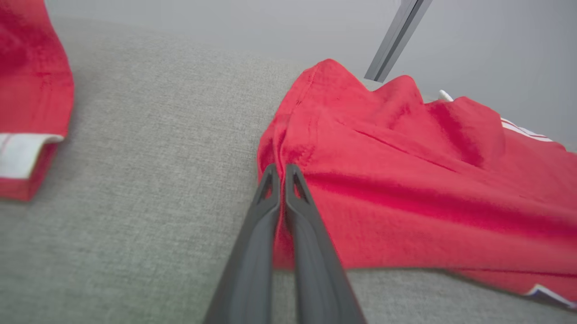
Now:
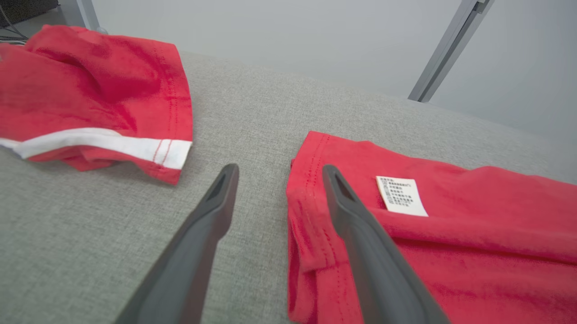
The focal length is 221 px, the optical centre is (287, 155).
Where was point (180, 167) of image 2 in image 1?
[25, 175]
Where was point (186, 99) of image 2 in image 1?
[65, 74]
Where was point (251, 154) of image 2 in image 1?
[157, 147]
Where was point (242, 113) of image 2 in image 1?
[154, 93]
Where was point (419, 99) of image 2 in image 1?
[375, 78]
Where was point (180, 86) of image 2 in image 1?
[55, 57]
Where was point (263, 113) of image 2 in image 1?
[185, 92]
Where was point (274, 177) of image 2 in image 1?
[185, 177]
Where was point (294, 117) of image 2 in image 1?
[225, 97]
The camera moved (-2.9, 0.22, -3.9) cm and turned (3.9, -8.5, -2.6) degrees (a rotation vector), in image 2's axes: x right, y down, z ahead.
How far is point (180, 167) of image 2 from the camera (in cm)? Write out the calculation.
Same point in image 1: (25, 175)
Lens distortion: too large to triangulate
Estimated depth ≈ 14.0 cm
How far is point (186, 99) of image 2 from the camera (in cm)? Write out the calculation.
Same point in image 1: (65, 74)
Lens distortion: too large to triangulate
Estimated depth ≈ 19.6 cm
